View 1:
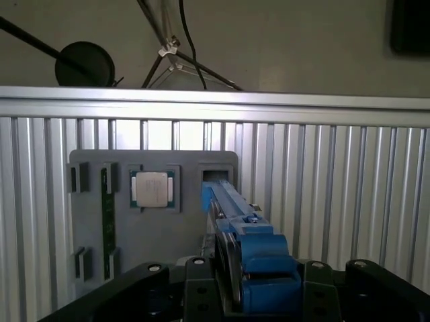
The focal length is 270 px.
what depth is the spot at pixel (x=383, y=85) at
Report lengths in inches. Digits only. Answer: 46.8
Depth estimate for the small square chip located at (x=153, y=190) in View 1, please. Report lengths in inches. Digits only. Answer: 12.6
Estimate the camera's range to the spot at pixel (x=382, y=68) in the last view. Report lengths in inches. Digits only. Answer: 46.6
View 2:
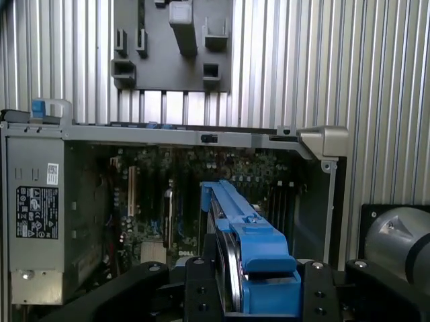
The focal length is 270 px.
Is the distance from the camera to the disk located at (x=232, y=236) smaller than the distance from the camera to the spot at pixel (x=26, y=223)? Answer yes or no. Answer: Yes.
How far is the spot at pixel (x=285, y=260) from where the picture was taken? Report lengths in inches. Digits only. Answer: 4.2
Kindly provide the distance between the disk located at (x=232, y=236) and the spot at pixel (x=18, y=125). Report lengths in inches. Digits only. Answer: 12.3
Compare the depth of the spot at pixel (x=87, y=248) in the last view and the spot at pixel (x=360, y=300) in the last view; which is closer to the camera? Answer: spot at pixel (x=360, y=300) in the last view
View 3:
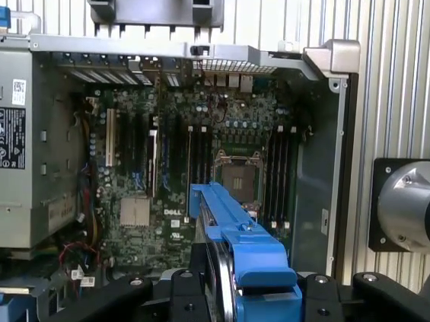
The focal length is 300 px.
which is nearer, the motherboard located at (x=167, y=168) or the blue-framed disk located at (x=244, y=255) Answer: blue-framed disk
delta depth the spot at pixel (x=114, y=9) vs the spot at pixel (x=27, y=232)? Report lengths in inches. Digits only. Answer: 5.5
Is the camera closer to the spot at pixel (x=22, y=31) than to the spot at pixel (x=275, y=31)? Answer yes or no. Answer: Yes.
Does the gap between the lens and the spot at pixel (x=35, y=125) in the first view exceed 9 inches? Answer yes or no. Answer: Yes.
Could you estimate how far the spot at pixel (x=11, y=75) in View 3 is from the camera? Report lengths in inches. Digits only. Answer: 12.1
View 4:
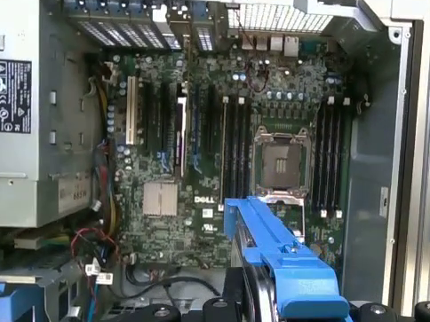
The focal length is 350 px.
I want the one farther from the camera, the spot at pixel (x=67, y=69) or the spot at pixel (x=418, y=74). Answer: spot at pixel (x=67, y=69)
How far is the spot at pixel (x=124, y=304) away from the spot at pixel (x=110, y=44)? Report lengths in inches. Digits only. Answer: 13.9
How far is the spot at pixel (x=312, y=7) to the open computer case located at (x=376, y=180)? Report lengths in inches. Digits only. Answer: 7.6
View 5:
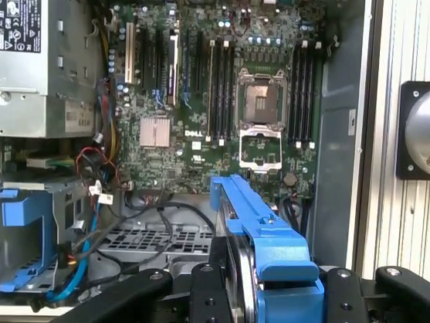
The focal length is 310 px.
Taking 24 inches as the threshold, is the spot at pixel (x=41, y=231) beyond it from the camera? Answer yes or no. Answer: No.
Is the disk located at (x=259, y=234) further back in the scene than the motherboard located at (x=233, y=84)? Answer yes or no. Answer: No.
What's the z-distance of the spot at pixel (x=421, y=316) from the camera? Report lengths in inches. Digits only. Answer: 3.7
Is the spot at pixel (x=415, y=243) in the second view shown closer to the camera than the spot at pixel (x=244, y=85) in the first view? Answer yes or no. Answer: Yes.
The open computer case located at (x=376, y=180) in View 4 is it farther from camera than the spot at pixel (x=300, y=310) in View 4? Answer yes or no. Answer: Yes.
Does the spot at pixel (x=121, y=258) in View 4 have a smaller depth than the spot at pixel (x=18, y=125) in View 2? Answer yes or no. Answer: No.
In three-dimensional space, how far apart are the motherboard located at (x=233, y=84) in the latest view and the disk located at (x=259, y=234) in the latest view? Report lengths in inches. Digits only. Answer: 14.6
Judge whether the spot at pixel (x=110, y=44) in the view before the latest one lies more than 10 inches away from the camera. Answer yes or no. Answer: Yes.
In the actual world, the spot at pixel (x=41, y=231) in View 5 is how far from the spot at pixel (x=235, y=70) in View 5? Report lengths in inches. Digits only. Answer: 14.4
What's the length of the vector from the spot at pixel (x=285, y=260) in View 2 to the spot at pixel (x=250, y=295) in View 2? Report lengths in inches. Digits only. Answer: 0.8
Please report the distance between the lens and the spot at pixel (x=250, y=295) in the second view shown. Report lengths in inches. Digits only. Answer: 4.0
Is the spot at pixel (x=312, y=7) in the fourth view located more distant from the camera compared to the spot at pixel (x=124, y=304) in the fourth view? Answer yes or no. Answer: No.
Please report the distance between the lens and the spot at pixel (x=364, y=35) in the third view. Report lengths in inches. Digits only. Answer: 19.8
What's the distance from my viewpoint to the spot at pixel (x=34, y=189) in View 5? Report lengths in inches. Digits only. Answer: 13.8
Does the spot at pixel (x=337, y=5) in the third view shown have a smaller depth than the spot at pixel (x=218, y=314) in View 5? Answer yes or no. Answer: No.
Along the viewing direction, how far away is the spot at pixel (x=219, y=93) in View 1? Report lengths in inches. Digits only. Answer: 13.1
